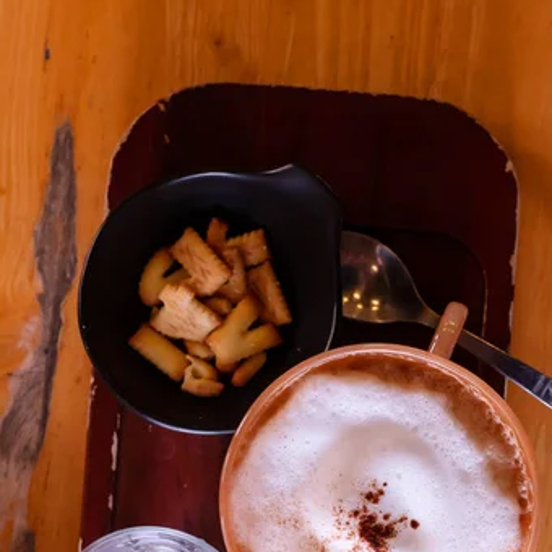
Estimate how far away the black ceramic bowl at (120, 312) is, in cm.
56.6
